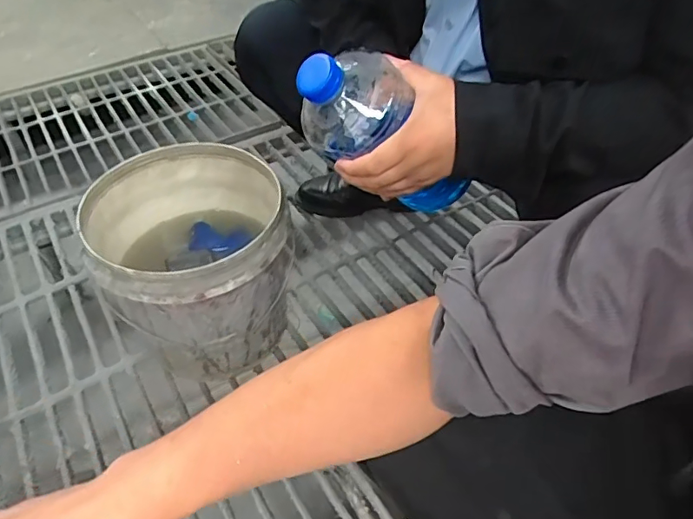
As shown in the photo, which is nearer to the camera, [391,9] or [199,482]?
[199,482]

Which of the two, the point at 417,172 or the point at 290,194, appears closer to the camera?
the point at 417,172

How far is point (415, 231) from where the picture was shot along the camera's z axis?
40.99 inches

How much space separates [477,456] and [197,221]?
0.608m

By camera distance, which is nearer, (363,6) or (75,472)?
(363,6)

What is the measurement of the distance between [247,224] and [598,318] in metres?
0.661

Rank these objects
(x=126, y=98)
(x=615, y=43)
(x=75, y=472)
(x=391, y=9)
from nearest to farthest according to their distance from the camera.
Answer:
1. (x=615, y=43)
2. (x=391, y=9)
3. (x=75, y=472)
4. (x=126, y=98)

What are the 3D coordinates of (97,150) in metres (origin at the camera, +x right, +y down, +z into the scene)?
(-0.617, -0.270, 1.271)

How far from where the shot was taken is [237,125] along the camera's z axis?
136.6 centimetres

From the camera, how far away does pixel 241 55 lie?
2.521 feet

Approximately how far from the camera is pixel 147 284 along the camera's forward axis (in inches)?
23.66

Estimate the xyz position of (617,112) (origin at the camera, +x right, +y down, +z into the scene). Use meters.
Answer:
(0.235, -0.127, 0.444)

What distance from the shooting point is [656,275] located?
0.766 ft

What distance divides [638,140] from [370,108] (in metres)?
0.242

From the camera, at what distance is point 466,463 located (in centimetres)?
37.5

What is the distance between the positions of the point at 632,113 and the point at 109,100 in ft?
4.595

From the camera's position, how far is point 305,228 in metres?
1.069

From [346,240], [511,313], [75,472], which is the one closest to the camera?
[511,313]

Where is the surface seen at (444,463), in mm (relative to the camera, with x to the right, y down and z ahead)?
(72, 149, 376)

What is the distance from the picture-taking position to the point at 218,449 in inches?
11.99

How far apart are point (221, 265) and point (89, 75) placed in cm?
127.0

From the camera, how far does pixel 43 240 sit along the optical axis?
1.047m

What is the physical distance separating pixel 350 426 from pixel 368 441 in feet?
0.054
